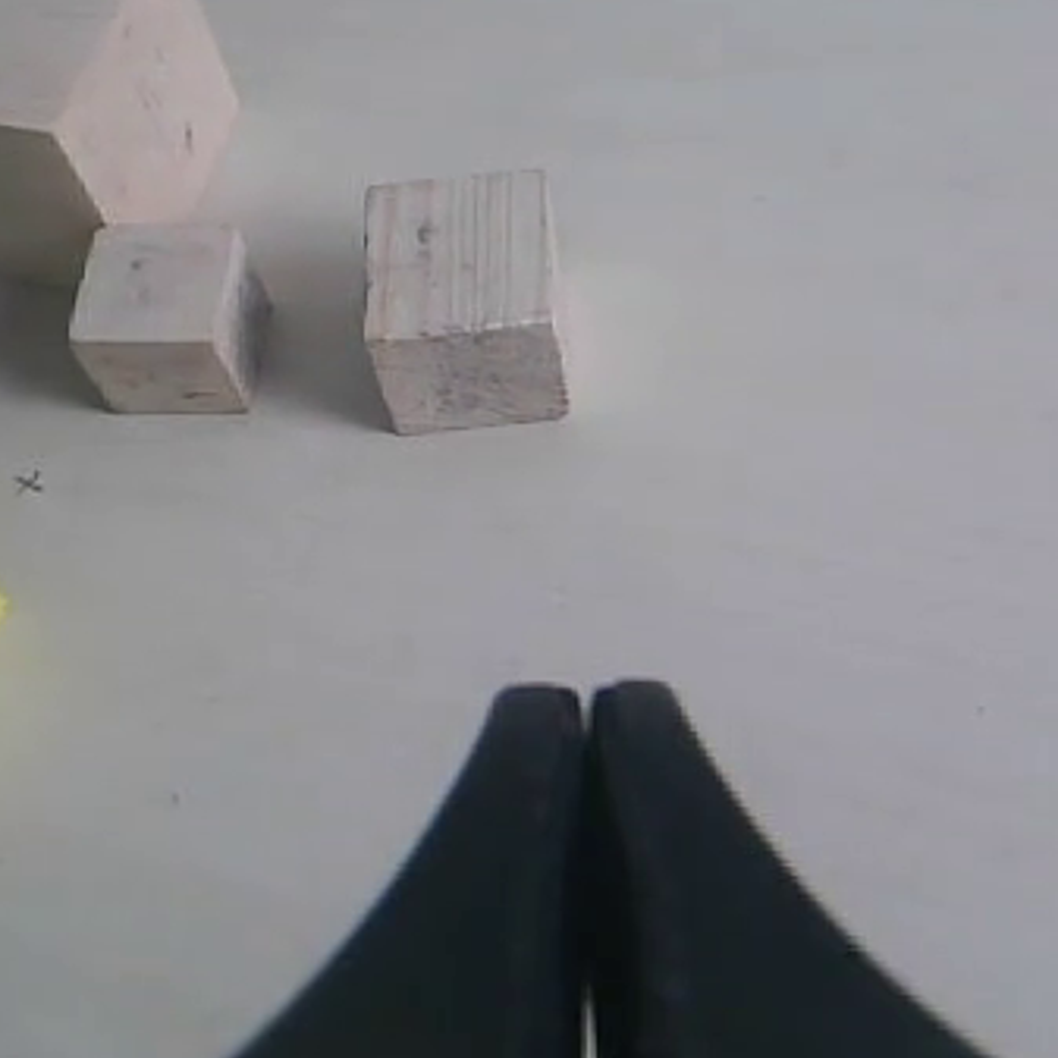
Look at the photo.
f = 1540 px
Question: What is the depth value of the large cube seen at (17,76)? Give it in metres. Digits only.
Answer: 0.408

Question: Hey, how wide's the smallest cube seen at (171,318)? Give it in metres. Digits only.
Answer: 0.054

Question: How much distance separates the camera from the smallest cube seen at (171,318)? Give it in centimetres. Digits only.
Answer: 41.1

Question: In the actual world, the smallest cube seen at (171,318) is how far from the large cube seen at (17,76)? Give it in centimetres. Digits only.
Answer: 7.4

